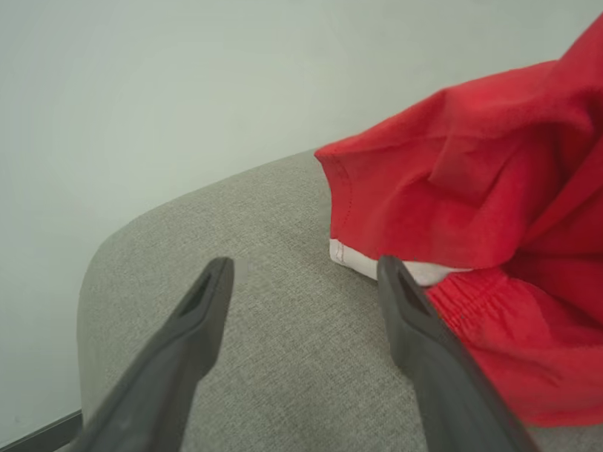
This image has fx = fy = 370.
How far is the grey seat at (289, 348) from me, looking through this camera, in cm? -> 14.6 cm.
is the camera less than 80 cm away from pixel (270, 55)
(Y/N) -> Y.
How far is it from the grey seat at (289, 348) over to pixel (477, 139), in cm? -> 10.3 cm.
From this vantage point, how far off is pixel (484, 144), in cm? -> 11.1 cm.
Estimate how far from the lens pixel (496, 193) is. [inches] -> 4.5 in.
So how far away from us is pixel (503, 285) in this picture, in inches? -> 4.7 in.
